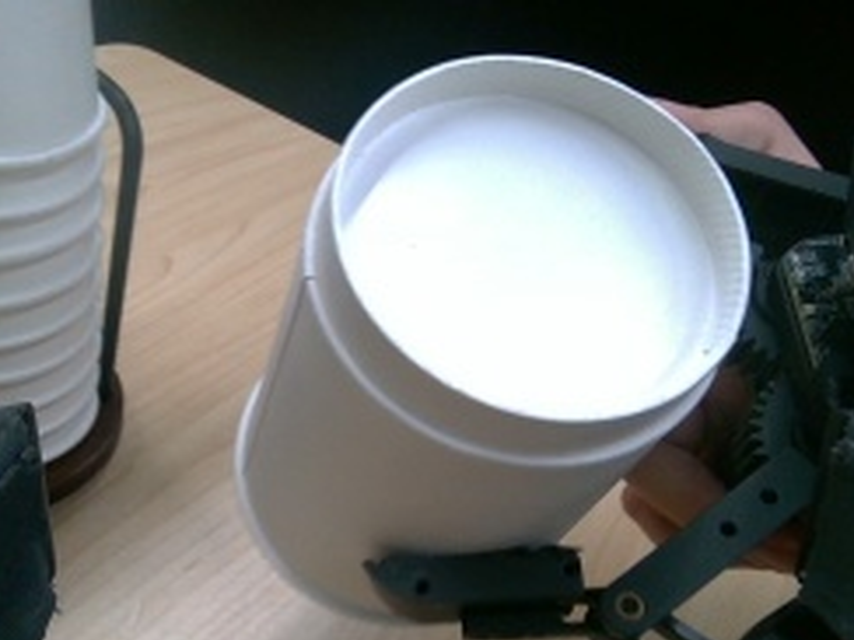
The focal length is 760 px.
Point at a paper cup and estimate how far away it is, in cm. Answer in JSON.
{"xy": [512, 309], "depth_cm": 11.8}
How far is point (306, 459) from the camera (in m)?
0.142
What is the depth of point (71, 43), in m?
0.197
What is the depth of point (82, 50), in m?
0.204
